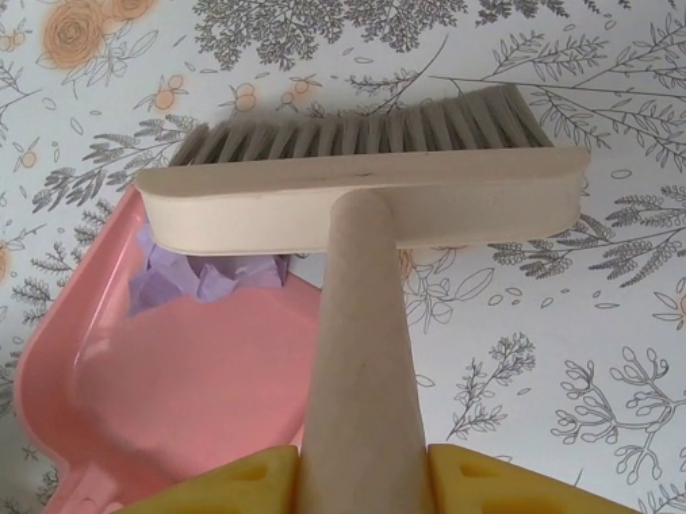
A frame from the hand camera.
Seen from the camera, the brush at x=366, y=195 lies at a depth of seven inches.
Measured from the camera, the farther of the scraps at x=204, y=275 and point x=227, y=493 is the scraps at x=204, y=275.
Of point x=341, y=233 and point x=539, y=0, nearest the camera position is point x=341, y=233.
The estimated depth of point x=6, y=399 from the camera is eleven inches.
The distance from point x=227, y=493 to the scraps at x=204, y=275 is seven inches.
